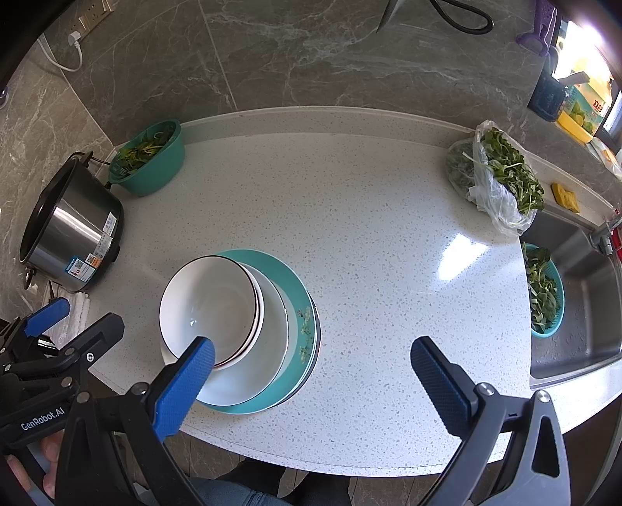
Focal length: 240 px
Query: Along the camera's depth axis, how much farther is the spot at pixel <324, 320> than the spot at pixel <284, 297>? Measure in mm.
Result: Approximately 44 millimeters
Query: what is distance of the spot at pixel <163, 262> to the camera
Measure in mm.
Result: Approximately 362 millimeters
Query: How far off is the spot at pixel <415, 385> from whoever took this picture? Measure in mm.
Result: Approximately 269 millimeters
